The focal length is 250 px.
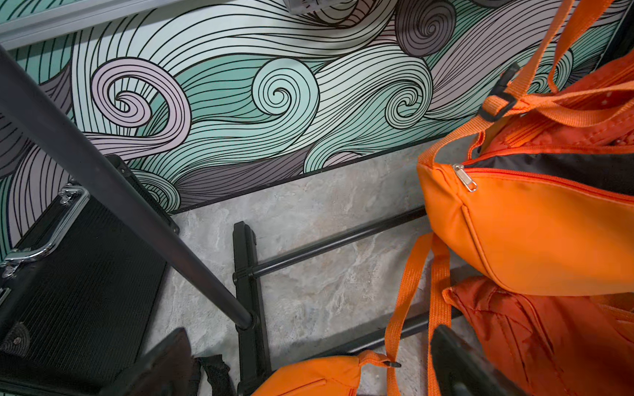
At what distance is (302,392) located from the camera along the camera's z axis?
28.6cm

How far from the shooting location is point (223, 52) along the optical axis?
444 mm

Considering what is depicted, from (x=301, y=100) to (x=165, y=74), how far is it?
0.263 metres

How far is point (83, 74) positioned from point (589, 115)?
0.689 meters

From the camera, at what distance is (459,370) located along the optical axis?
3.08 inches

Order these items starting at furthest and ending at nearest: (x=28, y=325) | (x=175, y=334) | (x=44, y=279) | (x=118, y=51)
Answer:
(x=118, y=51) > (x=44, y=279) > (x=28, y=325) > (x=175, y=334)

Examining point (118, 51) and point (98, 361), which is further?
point (118, 51)

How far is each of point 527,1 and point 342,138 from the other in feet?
1.426

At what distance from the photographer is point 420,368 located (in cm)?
32.8

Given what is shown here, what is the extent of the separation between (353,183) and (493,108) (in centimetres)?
34.7

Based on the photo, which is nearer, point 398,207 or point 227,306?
point 227,306

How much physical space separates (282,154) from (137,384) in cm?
56.2

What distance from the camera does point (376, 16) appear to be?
0.459 metres

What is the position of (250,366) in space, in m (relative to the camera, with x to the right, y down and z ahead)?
(-0.091, 0.213, 0.335)

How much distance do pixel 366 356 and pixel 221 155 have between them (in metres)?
0.478

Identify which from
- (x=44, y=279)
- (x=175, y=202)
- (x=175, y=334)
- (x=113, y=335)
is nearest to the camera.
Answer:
(x=175, y=334)

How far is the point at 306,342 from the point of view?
0.372m

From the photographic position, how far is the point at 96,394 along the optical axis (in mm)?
312

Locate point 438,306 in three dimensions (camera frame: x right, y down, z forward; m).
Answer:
(0.166, 0.139, 0.348)

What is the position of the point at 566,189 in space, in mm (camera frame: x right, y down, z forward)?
(228, -8, 233)

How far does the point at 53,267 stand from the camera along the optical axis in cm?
28.0

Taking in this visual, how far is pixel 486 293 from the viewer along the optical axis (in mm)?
307

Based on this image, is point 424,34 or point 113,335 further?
point 424,34
